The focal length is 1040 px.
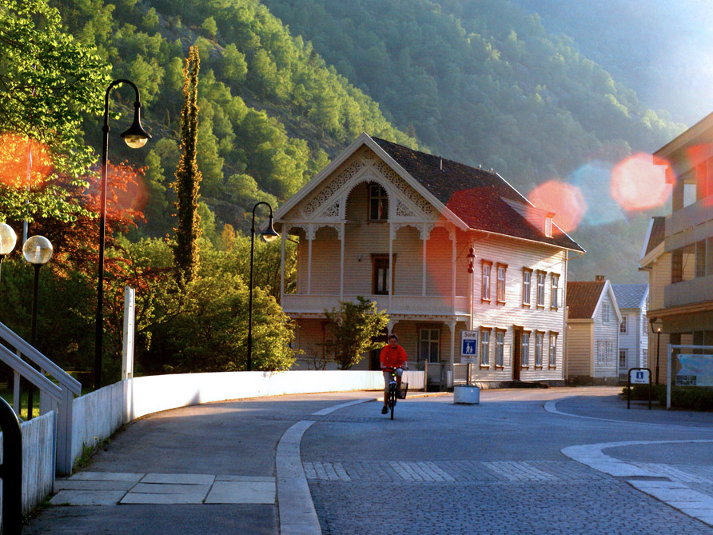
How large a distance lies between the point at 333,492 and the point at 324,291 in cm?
3973

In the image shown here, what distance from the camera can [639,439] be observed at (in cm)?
1775

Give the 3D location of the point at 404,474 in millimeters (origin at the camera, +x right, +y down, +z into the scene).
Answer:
(555, 2414, 12096)

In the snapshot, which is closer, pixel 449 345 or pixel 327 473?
pixel 327 473

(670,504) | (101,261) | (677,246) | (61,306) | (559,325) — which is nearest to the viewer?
(670,504)

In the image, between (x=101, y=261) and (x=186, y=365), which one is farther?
(x=186, y=365)

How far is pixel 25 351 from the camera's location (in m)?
12.5

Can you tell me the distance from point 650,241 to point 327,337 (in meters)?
17.2

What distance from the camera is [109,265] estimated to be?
33.0m

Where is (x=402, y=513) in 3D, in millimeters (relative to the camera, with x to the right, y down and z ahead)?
(409, 2190, 9228)

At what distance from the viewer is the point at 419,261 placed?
4867cm

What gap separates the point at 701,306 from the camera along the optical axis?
3422cm

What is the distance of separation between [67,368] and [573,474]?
2410cm

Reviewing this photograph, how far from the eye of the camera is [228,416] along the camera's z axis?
20820 millimetres

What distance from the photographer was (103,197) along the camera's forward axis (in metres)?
19.6

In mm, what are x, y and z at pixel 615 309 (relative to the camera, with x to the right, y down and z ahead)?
(18560, 3041, 74495)

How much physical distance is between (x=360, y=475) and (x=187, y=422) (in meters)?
7.47

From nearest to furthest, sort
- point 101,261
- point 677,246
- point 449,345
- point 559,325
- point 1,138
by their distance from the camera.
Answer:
point 101,261 < point 1,138 < point 677,246 < point 449,345 < point 559,325

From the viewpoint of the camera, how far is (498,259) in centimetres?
5012

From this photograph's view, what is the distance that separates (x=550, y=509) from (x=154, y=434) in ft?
26.8

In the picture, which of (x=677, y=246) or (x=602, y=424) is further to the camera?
(x=677, y=246)

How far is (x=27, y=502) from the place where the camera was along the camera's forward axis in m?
8.52

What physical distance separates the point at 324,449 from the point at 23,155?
1399 cm
